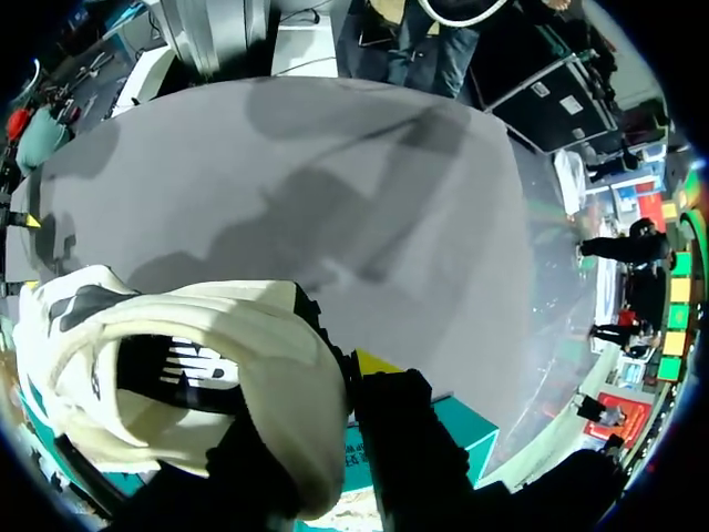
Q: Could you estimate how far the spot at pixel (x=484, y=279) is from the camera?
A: 399 mm.
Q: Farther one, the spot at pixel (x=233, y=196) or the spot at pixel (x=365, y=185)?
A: The spot at pixel (x=365, y=185).
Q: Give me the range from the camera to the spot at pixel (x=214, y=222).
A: 290 mm.
